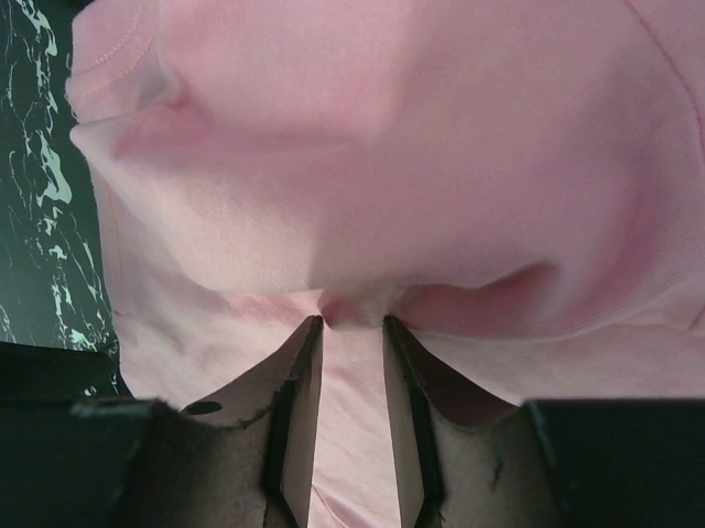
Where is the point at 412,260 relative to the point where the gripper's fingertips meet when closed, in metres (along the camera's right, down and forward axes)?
(0.018, -0.022, -0.025)

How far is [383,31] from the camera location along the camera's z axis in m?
0.109

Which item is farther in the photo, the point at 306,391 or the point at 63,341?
the point at 63,341

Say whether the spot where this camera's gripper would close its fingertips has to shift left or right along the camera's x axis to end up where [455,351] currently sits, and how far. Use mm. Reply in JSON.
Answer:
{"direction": "right", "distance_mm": 33}

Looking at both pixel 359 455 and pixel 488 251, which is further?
pixel 359 455

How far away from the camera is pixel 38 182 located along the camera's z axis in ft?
0.824

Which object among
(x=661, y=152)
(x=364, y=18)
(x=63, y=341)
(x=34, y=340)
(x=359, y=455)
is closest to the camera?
(x=661, y=152)

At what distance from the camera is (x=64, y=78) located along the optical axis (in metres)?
0.195

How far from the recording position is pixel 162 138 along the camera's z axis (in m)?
0.154

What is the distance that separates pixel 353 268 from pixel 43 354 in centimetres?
19.0

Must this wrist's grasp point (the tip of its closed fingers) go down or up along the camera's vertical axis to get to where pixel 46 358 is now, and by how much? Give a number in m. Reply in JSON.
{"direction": "down", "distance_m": 0.027}

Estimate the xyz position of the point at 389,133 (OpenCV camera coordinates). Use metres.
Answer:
(0.009, -0.037, 0.119)

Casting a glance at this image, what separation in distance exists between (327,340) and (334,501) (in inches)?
3.91

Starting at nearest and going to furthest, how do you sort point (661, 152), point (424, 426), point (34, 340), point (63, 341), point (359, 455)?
point (424, 426), point (661, 152), point (359, 455), point (63, 341), point (34, 340)

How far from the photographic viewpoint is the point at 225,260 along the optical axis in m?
0.148

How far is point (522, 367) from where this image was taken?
0.416ft

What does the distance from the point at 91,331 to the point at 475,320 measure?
284 millimetres

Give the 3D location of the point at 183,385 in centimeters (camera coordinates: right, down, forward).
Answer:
(-10.1, 6.8, 24.9)

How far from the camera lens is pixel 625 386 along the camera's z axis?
0.371 ft

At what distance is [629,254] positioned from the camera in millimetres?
98

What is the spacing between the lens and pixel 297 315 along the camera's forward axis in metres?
0.169

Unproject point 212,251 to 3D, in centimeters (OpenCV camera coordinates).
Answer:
(-5.0, -0.6, 14.8)

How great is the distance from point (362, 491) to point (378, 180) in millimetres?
149

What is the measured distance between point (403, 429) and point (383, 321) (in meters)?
0.057

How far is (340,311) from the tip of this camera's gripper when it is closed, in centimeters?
0.9

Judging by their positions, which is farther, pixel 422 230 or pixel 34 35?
pixel 34 35

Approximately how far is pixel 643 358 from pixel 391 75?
97mm
